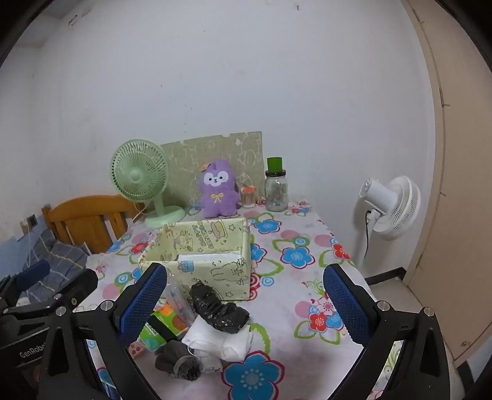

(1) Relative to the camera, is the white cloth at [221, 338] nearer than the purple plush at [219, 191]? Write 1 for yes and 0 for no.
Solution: 1
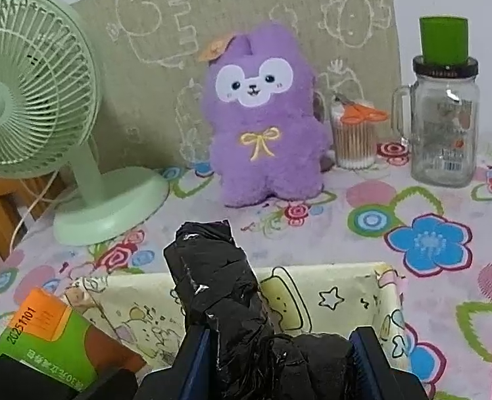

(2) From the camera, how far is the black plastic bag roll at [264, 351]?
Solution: approx. 11.2 cm
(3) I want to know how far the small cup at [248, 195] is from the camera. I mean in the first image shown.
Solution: approx. 70.2 cm
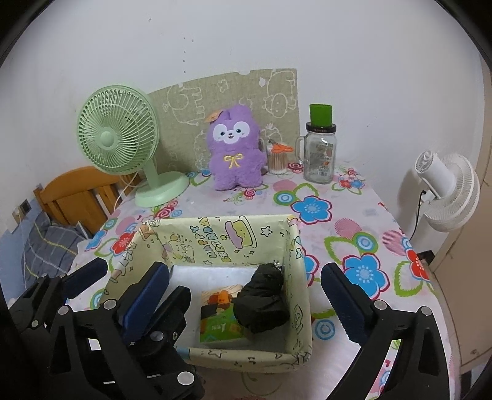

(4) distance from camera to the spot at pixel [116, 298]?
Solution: approx. 15.2 cm
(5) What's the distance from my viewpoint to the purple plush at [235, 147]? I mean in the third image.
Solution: approx. 42.1 cm
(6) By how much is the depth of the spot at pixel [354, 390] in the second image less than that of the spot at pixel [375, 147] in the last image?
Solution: 39.2 cm
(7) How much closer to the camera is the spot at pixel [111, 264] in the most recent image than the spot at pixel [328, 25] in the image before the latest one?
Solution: 18.1 cm
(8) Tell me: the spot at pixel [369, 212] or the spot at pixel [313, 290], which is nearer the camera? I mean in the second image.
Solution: the spot at pixel [313, 290]
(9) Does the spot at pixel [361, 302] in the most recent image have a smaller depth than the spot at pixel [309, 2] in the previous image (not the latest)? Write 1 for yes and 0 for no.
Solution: 1
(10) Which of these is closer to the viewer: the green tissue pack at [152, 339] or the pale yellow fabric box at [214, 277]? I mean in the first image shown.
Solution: the green tissue pack
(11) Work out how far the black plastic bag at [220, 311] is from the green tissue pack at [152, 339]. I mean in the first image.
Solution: approx. 11.0 cm
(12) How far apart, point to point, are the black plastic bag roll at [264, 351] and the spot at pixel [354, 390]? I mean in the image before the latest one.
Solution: approx. 2.9 cm
